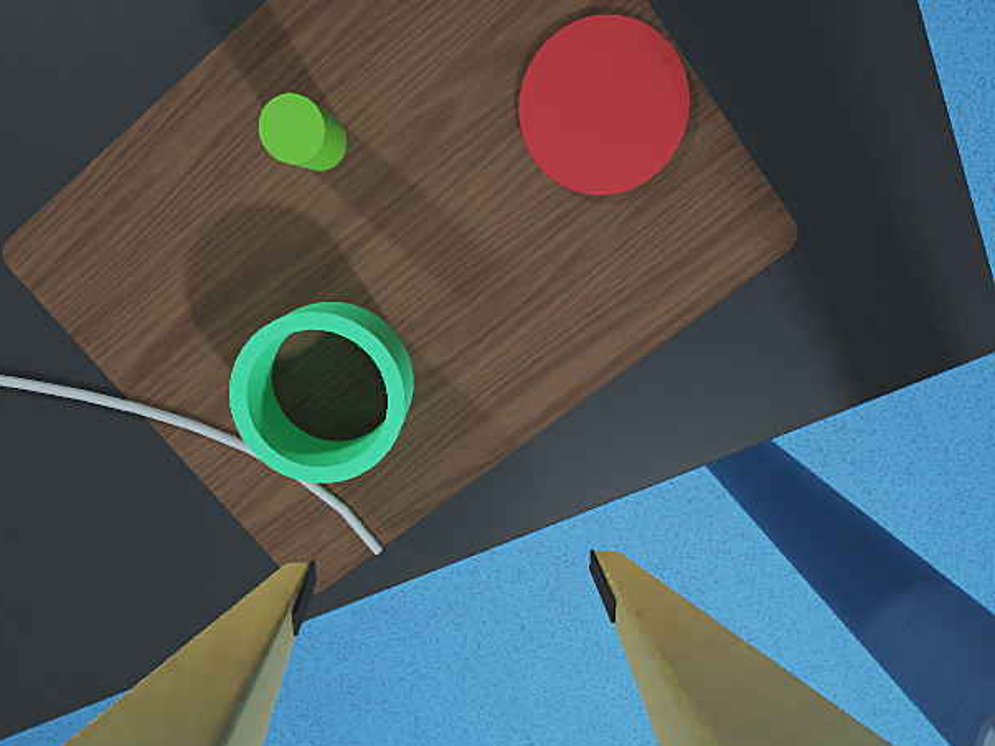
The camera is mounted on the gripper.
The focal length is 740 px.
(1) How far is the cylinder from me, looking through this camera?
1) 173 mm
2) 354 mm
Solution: 2
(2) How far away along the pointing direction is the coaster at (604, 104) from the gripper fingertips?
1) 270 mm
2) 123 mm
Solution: 1
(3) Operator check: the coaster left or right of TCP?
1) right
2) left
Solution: 1
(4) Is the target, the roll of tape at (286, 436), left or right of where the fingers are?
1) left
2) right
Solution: 1
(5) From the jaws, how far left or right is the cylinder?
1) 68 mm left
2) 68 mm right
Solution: 1
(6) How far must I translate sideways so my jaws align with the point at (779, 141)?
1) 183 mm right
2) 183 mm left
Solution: 1
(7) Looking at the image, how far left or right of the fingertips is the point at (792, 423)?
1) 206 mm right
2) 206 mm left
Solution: 1
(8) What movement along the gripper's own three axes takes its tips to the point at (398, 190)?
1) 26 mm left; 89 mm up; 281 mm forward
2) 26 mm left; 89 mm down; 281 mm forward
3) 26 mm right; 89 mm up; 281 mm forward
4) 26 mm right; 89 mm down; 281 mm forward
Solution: 1
